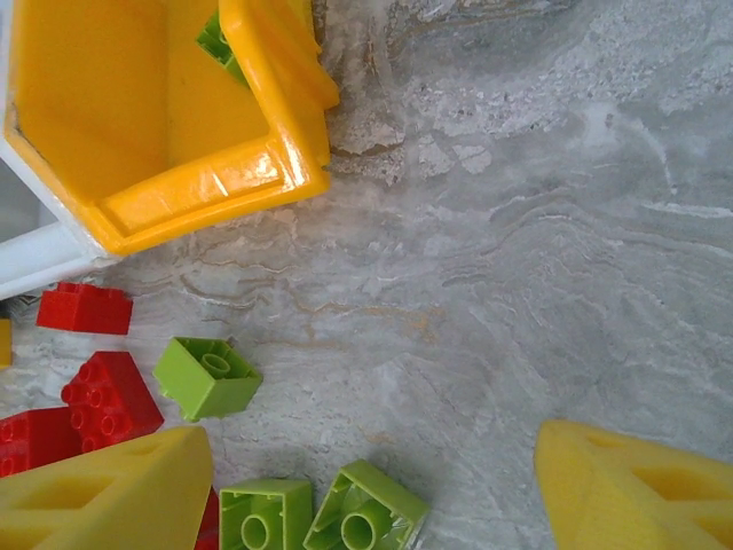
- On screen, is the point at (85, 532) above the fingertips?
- No.
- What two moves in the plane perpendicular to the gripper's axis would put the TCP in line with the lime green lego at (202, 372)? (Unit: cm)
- Move the gripper 6.8 centimeters to the left and 4.1 centimeters down.
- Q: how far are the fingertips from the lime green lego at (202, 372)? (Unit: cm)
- Distance is 11.1 centimeters.
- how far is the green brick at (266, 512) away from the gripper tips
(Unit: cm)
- 10.3 centimeters in a straight line.
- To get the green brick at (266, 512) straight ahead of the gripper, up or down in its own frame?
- In gripper coordinates, pointing straight at the green brick at (266, 512) requires the gripper to move down.
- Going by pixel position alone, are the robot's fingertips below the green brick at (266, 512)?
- No.
